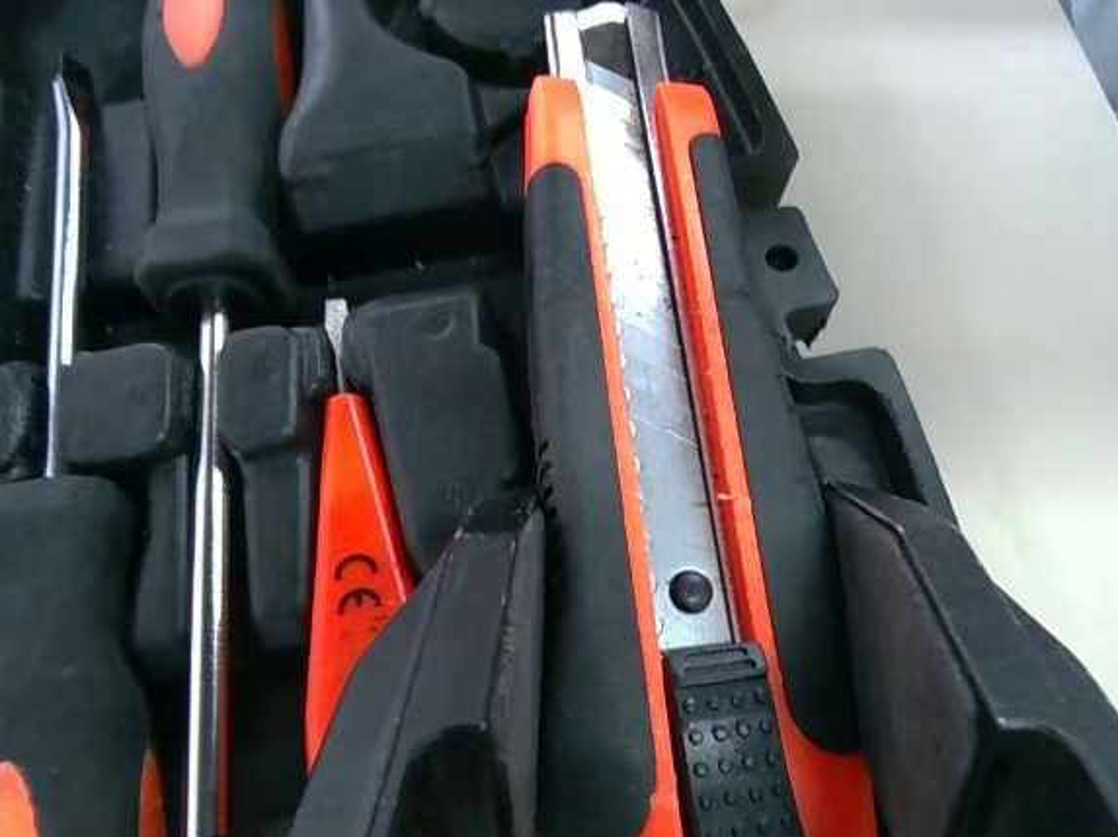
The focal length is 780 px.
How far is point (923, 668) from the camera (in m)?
0.065
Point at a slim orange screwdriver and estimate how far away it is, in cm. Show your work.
Position in the image: (361, 584)
Opposite edges: (318, 534), (400, 538)
Span in the image = √((400 - 318)² + (538 - 534)²) = 82 px
Real span ≈ 1.1 cm
Distance from the camera = focal length × real span / span in the image = 780 × 1.1 / 82 = 10.5 cm
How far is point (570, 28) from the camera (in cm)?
12.6
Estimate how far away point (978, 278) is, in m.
0.150
